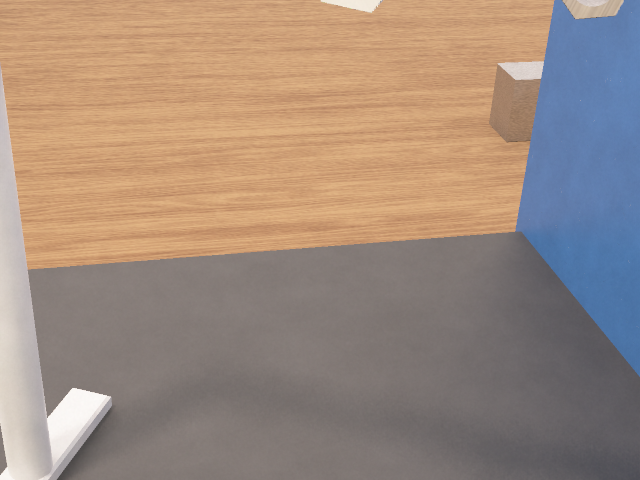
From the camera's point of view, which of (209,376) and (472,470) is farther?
(209,376)

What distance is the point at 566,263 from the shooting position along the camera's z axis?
82.8 centimetres

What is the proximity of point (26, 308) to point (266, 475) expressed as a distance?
19.4cm

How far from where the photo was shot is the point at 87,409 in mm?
645

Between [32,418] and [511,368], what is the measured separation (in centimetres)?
35.8

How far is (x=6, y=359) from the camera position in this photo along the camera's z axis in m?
0.537

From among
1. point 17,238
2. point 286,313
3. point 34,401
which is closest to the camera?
point 17,238

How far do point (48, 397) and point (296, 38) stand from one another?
3592mm

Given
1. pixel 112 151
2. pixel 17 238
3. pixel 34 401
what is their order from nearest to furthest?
1. pixel 17 238
2. pixel 34 401
3. pixel 112 151

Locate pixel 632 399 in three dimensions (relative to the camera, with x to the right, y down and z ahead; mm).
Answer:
(232, 118, 700)

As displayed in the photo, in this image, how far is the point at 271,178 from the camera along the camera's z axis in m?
2.929

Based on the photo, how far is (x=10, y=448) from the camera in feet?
1.879

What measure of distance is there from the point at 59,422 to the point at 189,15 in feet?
12.828

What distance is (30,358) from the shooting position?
0.545m

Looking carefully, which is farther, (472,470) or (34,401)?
(472,470)

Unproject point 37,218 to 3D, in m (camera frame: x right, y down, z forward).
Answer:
(-0.793, -0.060, 2.648)

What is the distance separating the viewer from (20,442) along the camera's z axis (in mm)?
568

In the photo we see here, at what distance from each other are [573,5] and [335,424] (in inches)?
15.12

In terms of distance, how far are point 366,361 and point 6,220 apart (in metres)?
0.322

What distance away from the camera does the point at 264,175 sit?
9.663 feet

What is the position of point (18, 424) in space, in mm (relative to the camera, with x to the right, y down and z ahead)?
(-180, 110, 561)

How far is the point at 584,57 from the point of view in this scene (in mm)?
770

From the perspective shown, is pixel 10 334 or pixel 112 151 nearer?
pixel 10 334
